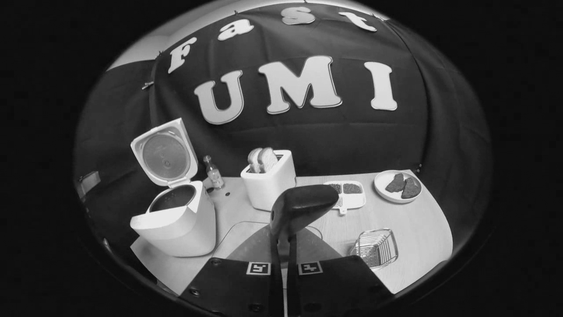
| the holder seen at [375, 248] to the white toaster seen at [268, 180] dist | 35.3 cm |
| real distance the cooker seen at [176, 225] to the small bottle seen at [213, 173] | 41.2 cm |
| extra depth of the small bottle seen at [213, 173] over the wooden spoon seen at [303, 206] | 53.8 cm |
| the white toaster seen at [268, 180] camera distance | 39.4 cm |
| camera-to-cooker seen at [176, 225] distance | 21.3 cm |
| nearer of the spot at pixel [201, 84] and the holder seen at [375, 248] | The holder seen at [375, 248] |
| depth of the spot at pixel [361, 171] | 65.6 cm |
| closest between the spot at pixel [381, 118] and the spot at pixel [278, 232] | The spot at pixel [278, 232] |
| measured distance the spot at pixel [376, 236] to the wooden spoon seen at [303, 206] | 29.4 cm |
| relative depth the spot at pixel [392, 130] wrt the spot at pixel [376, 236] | 31.5 cm |
